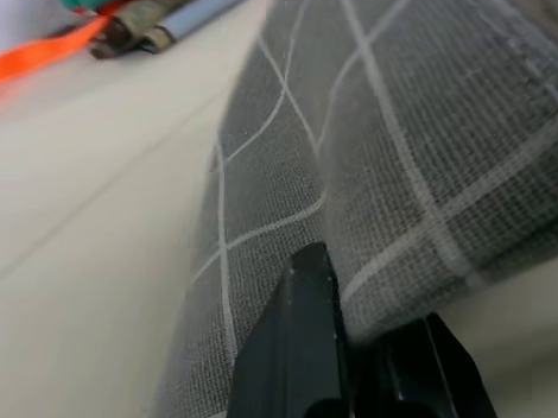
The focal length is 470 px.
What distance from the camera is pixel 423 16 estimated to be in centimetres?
7.0

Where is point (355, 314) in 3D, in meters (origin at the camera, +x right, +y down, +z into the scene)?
(0.011, 0.014, 0.063)

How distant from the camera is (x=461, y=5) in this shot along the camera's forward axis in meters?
0.06

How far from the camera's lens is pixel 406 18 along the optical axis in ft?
0.24

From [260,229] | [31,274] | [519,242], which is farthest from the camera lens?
[31,274]

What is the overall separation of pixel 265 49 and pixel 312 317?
118 mm

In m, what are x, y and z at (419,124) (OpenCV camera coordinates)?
(0.019, -0.012, 0.063)

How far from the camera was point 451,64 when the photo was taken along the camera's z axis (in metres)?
0.06

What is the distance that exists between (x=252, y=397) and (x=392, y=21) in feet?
0.20

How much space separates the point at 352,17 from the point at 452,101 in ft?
0.14

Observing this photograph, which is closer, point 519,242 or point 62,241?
point 519,242

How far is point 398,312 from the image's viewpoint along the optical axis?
2.36 inches

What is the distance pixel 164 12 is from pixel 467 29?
17.86 inches

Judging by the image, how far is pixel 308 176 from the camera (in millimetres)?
109

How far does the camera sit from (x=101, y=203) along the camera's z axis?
27.9cm

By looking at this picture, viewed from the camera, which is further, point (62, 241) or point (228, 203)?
point (62, 241)

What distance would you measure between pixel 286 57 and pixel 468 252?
100 millimetres

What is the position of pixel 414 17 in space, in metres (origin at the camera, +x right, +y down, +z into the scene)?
(0.021, -0.029, 0.071)

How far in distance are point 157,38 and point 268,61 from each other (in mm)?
312

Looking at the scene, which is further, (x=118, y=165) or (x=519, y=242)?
(x=118, y=165)

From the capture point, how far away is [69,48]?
51.3 centimetres

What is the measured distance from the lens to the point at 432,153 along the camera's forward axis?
60mm

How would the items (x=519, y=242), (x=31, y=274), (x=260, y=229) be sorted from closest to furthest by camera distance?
(x=519, y=242)
(x=260, y=229)
(x=31, y=274)
